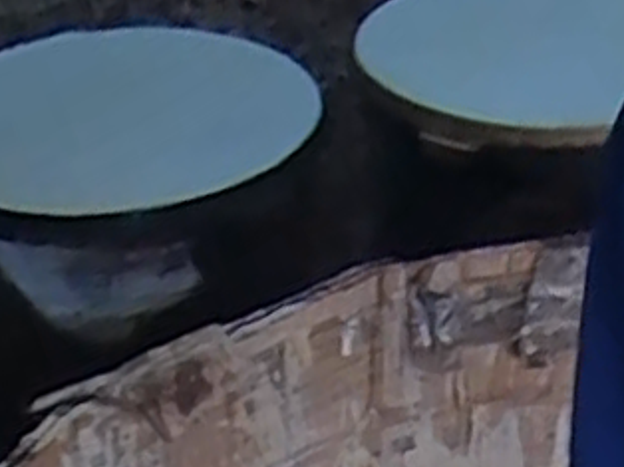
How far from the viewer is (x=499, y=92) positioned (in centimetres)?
144.7

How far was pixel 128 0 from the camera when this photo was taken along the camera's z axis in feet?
6.05

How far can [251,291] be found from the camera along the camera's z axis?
1368mm

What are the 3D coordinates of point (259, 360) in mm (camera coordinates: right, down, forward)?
(-45, 109, 990)

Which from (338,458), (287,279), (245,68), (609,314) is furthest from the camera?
(287,279)

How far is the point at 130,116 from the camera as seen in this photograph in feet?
3.96

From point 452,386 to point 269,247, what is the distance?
305 millimetres

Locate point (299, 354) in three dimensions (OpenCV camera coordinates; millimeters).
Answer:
(-12, 109, 1034)

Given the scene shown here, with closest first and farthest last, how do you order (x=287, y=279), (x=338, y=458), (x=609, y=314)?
1. (x=609, y=314)
2. (x=338, y=458)
3. (x=287, y=279)

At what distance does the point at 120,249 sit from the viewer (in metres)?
1.04

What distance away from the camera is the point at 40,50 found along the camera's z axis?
1.29 m

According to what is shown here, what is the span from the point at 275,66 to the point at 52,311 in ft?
1.22

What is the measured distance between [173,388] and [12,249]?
8.65 inches

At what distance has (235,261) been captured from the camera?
4.252ft

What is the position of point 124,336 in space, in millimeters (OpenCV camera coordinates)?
(-180, 99, 1111)

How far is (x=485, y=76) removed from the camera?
1423mm

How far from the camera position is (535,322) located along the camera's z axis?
3.656 ft

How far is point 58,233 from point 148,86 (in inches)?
11.72

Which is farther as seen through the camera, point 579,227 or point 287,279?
point 287,279

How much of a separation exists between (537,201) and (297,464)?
0.34 m

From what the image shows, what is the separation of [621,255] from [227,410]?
28.75 inches

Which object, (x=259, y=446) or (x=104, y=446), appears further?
(x=259, y=446)

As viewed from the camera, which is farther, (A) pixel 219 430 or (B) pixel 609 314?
(A) pixel 219 430
